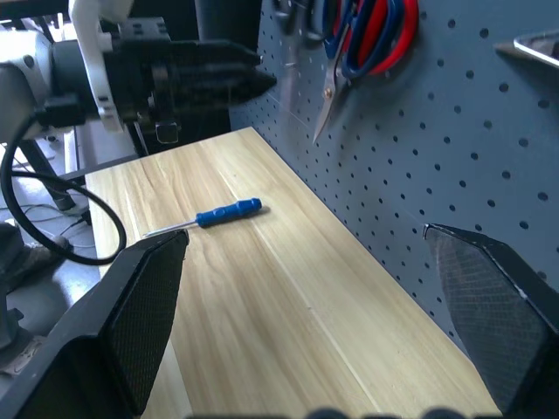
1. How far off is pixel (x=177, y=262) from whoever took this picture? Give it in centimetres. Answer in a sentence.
Along the camera's viewing axis, pixel (x=177, y=262) is 9.7 centimeters out.
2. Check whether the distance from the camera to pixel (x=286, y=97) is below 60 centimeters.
yes
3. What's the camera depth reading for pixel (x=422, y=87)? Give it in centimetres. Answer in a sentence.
The image puts pixel (x=422, y=87) at a depth of 25.1 centimeters.
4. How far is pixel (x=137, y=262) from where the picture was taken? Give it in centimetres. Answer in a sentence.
From the viewpoint of this photo, pixel (x=137, y=262) is 7.6 centimeters away.
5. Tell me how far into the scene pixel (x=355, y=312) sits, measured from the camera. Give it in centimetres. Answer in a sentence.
Pixel (x=355, y=312) sits 34.6 centimeters from the camera.
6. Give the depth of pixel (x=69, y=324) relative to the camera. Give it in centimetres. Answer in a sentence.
The depth of pixel (x=69, y=324) is 6.1 centimeters.
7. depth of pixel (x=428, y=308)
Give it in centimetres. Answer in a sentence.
Pixel (x=428, y=308) has a depth from the camera of 33.6 centimeters.
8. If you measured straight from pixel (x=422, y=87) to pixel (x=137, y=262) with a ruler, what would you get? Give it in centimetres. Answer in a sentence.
Pixel (x=137, y=262) lies at a distance from pixel (x=422, y=87) of about 24.5 centimeters.
